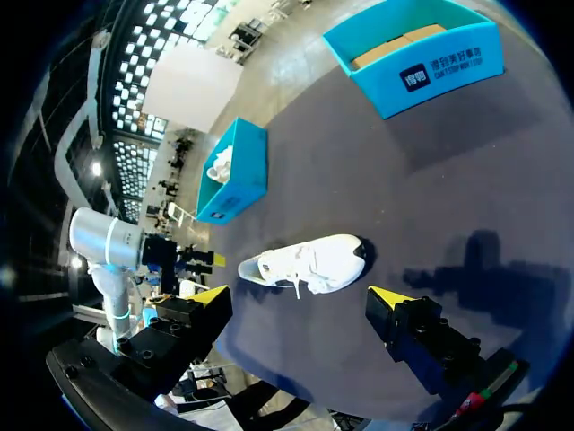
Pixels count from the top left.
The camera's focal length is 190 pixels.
Find the depth of the spot at (x=202, y=180).
A: 50.5 cm B: 130.7 cm C: 31.4 cm D: 81.3 cm
Answer:
D
Tell me the distance from the viewpoint to the spot at (x=341, y=213).
A: 17.8 cm B: 39.0 cm C: 85.5 cm D: 187.4 cm
Answer:
B
Is the spot at (x=324, y=90) located more distant from the camera compared to the spot at (x=165, y=108)?
A: No B: Yes
Answer:
A
